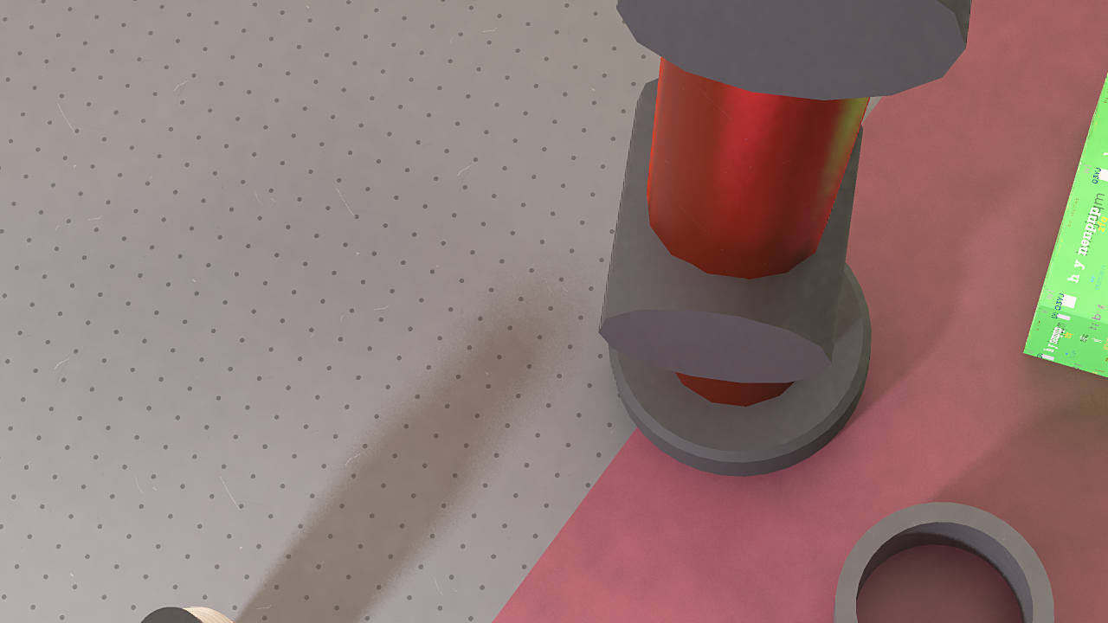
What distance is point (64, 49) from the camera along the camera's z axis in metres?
1.15

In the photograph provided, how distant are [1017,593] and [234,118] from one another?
0.45 meters

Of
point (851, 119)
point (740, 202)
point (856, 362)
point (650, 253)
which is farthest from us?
point (856, 362)

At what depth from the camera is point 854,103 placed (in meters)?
0.71

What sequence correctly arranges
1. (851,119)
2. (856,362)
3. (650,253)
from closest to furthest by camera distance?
(851,119)
(650,253)
(856,362)

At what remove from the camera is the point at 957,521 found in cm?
98.0

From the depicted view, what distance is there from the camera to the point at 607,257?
1085 mm

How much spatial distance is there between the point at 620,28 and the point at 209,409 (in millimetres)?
279

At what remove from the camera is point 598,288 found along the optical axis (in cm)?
108.1

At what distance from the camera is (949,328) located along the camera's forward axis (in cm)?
105.7

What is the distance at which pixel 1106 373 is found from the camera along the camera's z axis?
1037 millimetres

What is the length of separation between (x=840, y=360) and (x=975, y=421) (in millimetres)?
74

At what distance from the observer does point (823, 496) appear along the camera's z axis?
40.88 inches

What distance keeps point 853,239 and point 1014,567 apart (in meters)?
0.18

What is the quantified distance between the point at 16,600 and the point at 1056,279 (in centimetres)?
50.6

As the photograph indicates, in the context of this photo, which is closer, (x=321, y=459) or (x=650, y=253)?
(x=650, y=253)

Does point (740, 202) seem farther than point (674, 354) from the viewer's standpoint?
No

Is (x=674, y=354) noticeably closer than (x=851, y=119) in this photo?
No

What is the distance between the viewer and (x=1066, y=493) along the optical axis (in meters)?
1.03

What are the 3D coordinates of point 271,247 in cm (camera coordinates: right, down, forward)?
(-14.0, -3.1, 110.4)

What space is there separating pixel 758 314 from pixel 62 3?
1.589 ft

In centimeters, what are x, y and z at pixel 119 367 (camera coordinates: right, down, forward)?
(-21.3, 2.7, 109.3)

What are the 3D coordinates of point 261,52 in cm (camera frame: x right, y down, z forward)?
(-14.9, -13.2, 113.8)
